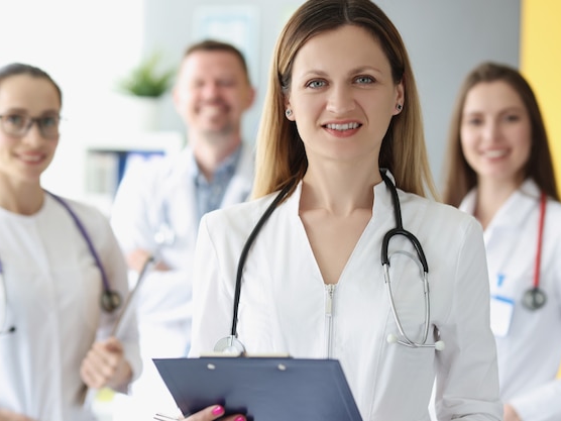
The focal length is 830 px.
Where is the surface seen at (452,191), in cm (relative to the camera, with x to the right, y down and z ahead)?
(57, -6, 279)

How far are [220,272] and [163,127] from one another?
3880 mm

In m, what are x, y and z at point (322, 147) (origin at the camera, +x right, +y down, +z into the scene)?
(0.07, -0.11, 1.47)

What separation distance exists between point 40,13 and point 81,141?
88 centimetres

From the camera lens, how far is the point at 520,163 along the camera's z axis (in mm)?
2587

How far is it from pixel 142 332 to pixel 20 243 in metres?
0.90

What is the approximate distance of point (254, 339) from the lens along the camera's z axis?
4.79ft

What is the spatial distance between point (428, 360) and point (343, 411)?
23cm

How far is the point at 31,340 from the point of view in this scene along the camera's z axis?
213cm

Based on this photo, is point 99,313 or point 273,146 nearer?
point 273,146

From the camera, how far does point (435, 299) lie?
56.9 inches

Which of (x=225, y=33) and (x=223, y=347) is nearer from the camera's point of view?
(x=223, y=347)

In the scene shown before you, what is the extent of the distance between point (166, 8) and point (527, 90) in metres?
3.16

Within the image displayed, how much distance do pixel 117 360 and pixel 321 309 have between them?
887 millimetres

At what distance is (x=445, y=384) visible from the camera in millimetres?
1509

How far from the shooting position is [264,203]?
1.61 meters

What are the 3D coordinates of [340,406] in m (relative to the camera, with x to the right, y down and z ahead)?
(0.09, 0.30, 1.30)

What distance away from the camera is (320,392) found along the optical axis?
128 centimetres

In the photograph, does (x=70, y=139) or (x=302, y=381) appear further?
(x=70, y=139)

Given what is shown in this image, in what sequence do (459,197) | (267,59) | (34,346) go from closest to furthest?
(34,346)
(459,197)
(267,59)

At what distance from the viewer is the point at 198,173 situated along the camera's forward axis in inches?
123

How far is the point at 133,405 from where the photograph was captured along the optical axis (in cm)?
285

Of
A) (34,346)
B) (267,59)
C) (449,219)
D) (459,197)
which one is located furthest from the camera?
(267,59)
